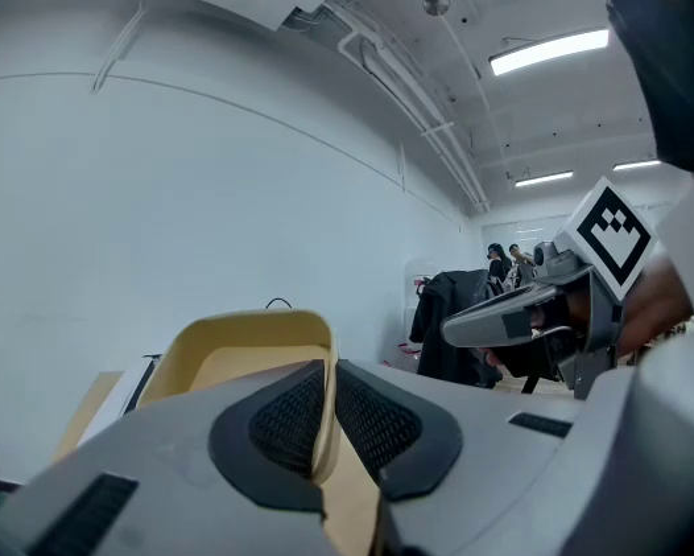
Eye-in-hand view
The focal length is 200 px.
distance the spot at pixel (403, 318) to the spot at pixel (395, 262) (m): 0.57
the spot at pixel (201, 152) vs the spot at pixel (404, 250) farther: spot at pixel (404, 250)
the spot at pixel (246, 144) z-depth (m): 0.82
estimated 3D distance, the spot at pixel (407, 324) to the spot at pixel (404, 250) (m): 0.73
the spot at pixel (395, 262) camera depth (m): 1.84
